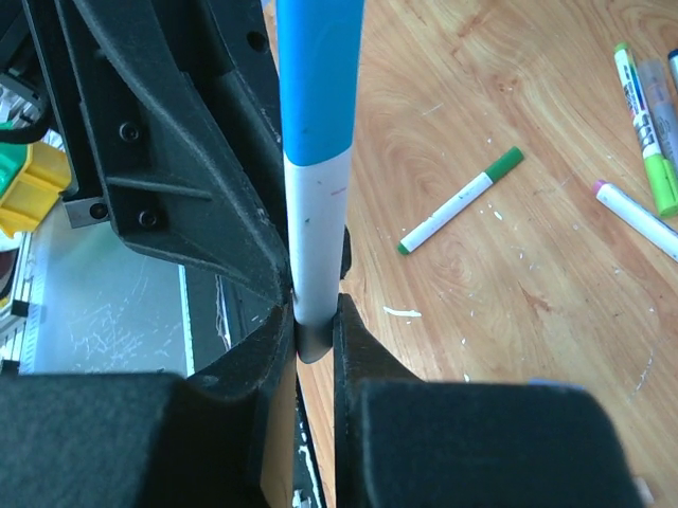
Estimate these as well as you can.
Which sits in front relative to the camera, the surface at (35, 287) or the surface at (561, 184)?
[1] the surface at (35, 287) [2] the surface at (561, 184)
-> 2
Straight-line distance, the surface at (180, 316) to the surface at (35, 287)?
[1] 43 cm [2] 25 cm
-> 1
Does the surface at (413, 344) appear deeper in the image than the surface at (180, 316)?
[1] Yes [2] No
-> 2
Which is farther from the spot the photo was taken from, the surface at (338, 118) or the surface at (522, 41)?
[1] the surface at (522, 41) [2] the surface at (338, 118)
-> 1
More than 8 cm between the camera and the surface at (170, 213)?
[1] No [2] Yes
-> 2
